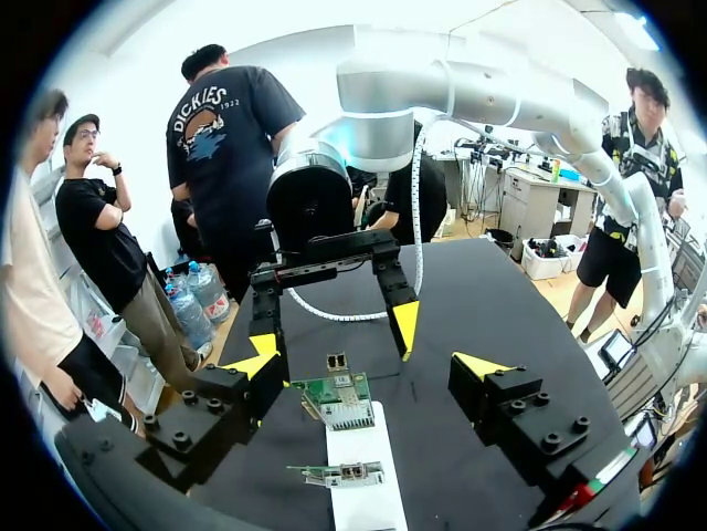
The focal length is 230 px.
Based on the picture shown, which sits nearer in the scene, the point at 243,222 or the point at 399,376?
the point at 399,376

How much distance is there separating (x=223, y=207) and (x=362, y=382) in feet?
2.113

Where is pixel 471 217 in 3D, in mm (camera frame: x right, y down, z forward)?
(1223, -613, 2433)

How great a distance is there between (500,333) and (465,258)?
0.247 m

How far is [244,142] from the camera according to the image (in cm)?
51.5

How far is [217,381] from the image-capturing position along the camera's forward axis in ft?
0.203

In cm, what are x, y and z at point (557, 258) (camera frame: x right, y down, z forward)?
(151.4, -9.7, 136.6)

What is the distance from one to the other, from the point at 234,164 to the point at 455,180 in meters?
2.378

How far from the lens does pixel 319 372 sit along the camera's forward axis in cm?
34.0

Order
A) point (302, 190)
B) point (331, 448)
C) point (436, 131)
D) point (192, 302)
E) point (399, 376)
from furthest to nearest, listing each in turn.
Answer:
1. point (436, 131)
2. point (192, 302)
3. point (399, 376)
4. point (331, 448)
5. point (302, 190)

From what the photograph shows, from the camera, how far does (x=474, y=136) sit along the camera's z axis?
2.240 metres

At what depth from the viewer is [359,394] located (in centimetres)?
19.0

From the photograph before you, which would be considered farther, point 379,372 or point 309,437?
point 379,372

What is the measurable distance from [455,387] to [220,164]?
2.343 feet

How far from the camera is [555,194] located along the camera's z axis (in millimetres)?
1382

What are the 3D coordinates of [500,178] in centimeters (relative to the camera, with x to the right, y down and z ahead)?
(124.6, -84.2, 174.8)

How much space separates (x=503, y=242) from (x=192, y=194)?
193.0 cm

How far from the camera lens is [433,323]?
0.399m

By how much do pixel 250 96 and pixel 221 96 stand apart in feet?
0.288

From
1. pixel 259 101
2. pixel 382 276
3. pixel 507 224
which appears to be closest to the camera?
pixel 382 276

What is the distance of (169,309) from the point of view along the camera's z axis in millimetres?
821

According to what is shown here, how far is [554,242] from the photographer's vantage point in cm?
144.0

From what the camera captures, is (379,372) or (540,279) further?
(540,279)
